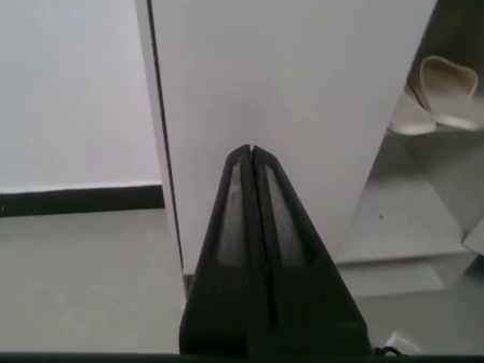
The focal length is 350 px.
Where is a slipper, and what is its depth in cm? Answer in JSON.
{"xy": [445, 86], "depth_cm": 47.2}
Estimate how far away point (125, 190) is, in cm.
67.7
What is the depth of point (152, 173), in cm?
66.5
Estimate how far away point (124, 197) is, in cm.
68.5
